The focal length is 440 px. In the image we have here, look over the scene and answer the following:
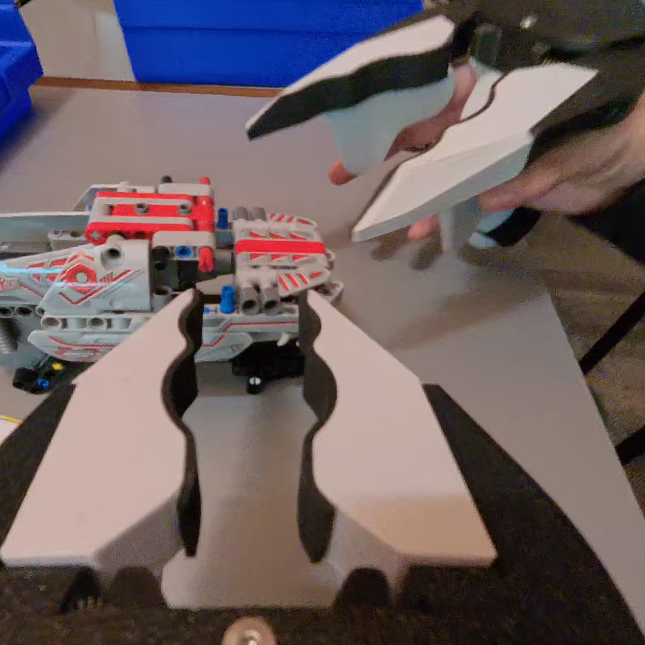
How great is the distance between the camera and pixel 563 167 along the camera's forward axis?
0.711 feet

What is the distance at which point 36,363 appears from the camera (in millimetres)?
191

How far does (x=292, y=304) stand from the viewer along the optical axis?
17.2cm

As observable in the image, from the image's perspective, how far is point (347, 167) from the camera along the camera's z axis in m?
0.250

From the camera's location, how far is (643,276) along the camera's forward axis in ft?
5.137

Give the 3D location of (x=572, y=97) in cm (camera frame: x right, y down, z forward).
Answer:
(8.2, -7.7, 17.2)

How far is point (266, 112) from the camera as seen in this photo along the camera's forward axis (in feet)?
0.663

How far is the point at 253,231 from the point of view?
0.576ft

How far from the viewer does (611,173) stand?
236mm

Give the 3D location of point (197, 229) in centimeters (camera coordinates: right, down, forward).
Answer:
(-5.1, -3.6, 16.7)

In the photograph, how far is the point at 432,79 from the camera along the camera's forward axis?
22.0 cm

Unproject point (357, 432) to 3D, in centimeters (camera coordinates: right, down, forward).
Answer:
(0.5, 2.1, 8.5)
